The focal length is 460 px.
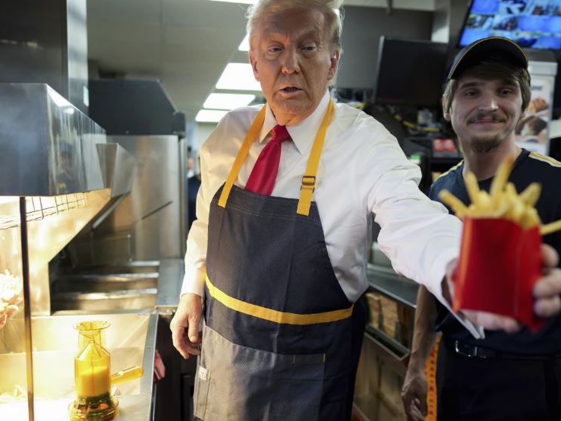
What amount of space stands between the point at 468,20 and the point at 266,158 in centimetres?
260

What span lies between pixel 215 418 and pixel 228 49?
17.1ft

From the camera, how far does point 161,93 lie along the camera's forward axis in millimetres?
3671

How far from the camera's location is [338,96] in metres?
3.59

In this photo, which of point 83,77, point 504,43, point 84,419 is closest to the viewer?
point 84,419

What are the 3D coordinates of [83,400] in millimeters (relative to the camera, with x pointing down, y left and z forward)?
(483, 503, 1173)

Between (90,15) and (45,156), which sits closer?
(45,156)

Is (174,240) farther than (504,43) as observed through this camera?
Yes

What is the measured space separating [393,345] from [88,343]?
2.04 metres

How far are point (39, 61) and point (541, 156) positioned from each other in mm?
1945

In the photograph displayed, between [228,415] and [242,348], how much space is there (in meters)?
0.21

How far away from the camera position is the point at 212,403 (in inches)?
53.0

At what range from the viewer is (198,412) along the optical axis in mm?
1401

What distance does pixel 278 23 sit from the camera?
1.25 meters

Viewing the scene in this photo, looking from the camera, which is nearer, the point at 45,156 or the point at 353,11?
the point at 45,156

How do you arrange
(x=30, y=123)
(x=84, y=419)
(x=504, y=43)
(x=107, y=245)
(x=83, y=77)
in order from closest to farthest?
1. (x=30, y=123)
2. (x=84, y=419)
3. (x=504, y=43)
4. (x=83, y=77)
5. (x=107, y=245)

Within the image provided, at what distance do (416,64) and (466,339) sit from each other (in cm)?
236

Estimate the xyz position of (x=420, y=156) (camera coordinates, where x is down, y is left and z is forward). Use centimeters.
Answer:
(-36, -95, 317)

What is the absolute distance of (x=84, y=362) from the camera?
1173 millimetres

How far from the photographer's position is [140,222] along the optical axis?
3469mm

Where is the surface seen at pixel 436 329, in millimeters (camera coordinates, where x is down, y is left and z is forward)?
(415, -543, 1633)

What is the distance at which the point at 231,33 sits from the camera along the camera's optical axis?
5212 mm

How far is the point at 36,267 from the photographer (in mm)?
2003
